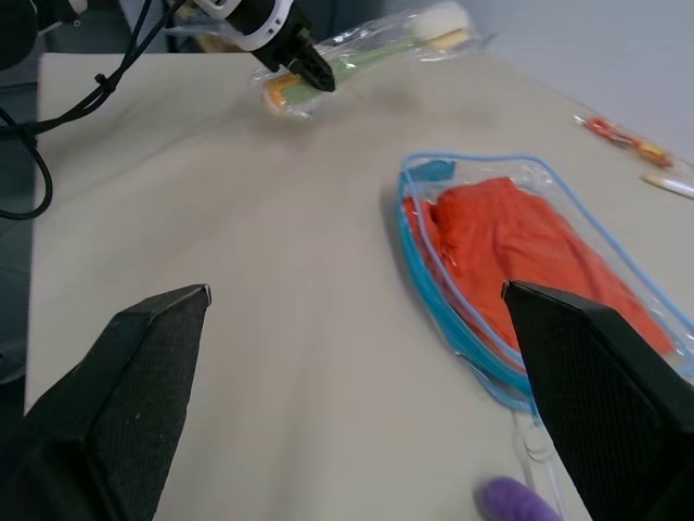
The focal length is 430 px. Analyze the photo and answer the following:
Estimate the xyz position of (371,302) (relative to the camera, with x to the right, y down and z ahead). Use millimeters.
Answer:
(25, 33, 321)

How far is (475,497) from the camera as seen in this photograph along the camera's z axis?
0.233 m

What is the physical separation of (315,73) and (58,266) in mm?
278

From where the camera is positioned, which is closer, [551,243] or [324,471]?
[324,471]

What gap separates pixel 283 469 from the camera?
9.07 inches

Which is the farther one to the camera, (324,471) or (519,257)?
(519,257)

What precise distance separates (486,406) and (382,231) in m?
0.171

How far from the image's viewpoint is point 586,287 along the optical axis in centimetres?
33.9

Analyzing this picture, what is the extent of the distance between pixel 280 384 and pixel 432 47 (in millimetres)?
387

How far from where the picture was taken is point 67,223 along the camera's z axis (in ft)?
1.078

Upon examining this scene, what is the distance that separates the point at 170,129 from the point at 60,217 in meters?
0.156

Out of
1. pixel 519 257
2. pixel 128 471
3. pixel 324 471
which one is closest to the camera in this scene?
pixel 128 471

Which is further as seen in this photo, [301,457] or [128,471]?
[301,457]

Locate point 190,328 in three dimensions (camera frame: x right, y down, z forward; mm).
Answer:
(-31, 14, 88)

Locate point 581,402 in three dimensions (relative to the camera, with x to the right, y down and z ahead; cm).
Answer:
(4.1, 2.4, 7.1)

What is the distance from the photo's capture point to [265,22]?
1.181ft

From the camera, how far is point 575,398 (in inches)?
2.85

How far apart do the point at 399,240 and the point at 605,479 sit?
316 mm

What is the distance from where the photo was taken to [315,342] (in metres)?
0.290

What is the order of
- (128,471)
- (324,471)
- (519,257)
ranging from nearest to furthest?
(128,471), (324,471), (519,257)

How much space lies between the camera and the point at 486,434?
0.857 ft

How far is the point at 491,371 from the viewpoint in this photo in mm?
280

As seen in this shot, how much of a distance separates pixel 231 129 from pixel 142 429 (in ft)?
1.441
